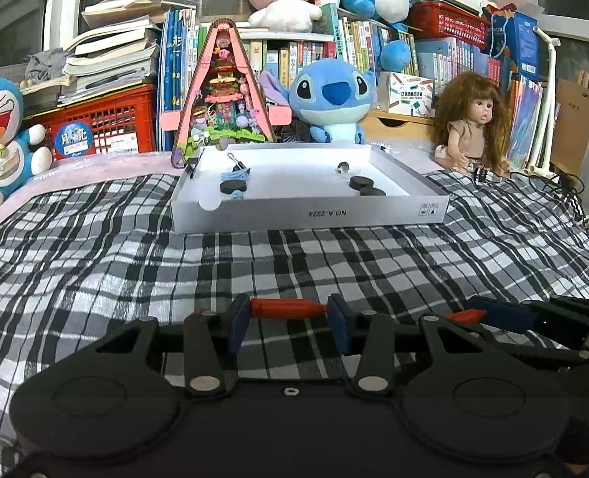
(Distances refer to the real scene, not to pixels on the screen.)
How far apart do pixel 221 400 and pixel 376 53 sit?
71.2cm

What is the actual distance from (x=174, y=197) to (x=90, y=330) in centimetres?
15.5

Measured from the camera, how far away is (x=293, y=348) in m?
0.169

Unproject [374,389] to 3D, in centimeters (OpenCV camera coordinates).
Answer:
(1.8, 3.4, 5.7)

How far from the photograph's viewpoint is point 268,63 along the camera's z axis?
528 mm

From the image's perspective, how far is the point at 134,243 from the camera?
23.8 cm

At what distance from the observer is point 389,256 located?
0.823 feet

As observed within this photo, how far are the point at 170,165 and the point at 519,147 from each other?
2.935 ft

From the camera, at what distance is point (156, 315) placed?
7.06 inches

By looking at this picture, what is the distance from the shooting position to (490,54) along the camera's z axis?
1.796ft

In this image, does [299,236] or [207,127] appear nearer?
[299,236]

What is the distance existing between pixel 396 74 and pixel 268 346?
610 mm

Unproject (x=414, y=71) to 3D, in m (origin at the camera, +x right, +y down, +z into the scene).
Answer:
(0.299, -0.414, 0.577)

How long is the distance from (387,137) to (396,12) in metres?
0.333

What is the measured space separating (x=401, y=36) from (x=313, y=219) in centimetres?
57.9

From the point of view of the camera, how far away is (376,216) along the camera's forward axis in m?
0.290

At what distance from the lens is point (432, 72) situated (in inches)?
21.48

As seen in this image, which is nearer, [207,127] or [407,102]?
[207,127]

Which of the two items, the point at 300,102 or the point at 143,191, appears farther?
the point at 300,102

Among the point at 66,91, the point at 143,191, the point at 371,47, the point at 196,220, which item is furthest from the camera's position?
the point at 371,47

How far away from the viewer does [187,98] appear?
0.388 meters

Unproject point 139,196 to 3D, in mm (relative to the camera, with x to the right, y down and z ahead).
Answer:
(-188, -50, 309)

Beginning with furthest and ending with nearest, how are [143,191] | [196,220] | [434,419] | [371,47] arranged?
[371,47] → [143,191] → [196,220] → [434,419]
